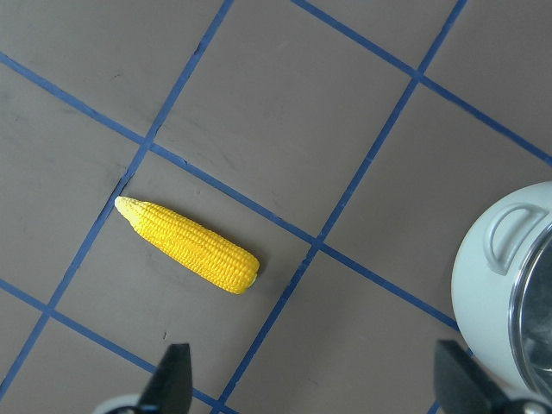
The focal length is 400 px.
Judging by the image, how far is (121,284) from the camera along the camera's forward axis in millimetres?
488

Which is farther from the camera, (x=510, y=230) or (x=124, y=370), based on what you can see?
(x=124, y=370)

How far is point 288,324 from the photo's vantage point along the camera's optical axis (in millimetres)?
496

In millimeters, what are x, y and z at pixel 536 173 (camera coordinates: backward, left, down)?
(-496, -320, -40)

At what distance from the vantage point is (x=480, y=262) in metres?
0.42

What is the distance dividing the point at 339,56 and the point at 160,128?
232 millimetres

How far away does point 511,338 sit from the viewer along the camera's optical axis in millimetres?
371

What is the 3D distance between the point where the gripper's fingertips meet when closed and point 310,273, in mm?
335

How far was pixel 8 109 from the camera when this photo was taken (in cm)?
47.1

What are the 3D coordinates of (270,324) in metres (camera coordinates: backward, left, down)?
(-0.496, 0.012, 0.147)

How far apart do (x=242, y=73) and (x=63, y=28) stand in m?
0.22

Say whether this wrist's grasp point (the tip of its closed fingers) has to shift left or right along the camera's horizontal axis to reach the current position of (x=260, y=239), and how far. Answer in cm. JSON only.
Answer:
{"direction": "left", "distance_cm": 3.6}

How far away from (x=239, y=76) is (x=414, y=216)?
274 millimetres

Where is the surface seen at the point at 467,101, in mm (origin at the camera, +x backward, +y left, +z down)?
(-488, -229, -129)

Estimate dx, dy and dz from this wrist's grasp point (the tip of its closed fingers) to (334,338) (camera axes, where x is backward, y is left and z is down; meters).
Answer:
(-0.338, -0.056, 0.107)

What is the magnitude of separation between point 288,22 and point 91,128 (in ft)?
0.88

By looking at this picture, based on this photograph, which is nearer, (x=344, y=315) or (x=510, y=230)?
(x=510, y=230)

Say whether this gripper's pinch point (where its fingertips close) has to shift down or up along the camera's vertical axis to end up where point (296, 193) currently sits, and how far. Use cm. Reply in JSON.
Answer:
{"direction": "up", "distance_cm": 7.4}

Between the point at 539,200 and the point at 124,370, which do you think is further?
the point at 124,370

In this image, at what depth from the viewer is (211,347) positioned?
495mm

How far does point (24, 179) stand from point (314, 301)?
0.38 meters

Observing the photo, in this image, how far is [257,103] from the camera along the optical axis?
0.48 metres

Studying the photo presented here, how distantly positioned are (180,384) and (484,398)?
92 millimetres

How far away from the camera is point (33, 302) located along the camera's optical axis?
48.5cm

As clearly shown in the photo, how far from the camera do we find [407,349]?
19.78 inches
